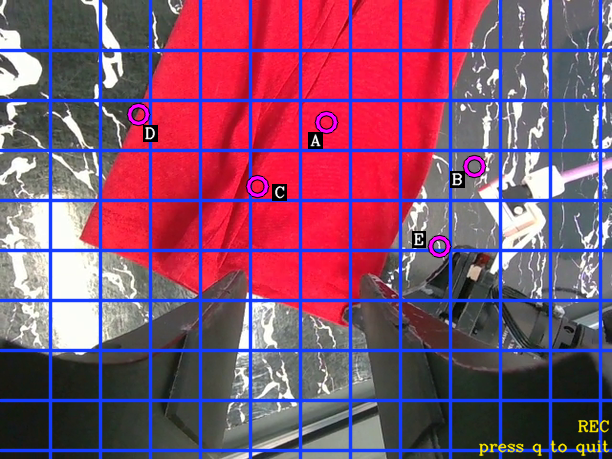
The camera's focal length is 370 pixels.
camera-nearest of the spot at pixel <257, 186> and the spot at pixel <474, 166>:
The spot at pixel <257, 186>
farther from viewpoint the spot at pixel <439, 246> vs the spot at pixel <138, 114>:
The spot at pixel <439, 246>
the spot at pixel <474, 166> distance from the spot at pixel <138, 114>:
32 centimeters
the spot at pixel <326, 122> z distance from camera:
30 centimeters
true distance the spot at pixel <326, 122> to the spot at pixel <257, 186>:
8 centimeters
